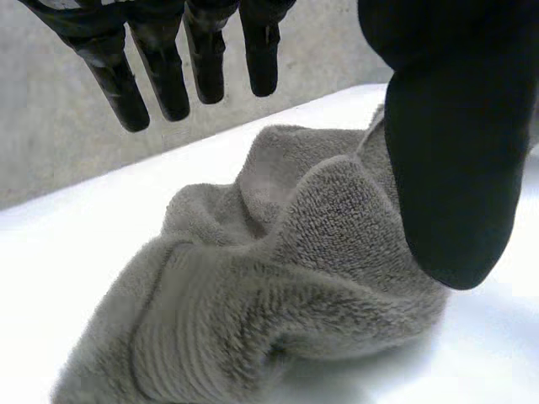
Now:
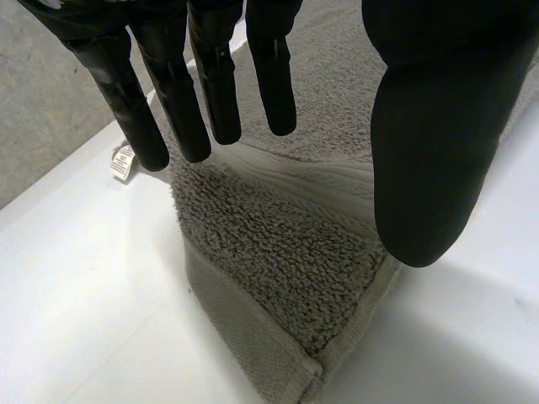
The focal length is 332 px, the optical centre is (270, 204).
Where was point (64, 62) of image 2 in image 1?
[21, 134]
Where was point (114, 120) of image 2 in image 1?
[50, 193]
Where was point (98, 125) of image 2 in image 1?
[32, 194]
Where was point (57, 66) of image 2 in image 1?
[13, 136]
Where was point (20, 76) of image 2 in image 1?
out of view
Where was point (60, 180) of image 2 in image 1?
out of view
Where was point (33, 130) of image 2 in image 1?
out of view
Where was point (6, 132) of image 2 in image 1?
out of view
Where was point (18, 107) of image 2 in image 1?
out of view
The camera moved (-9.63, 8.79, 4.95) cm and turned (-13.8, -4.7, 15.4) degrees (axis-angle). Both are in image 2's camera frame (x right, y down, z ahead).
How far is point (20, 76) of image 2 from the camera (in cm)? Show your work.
Same point in image 1: out of view, so can't triangulate
Depth ≈ 53.0 cm
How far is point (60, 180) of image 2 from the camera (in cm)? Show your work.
Same point in image 1: out of view, so can't triangulate
Depth ≈ 47.3 cm
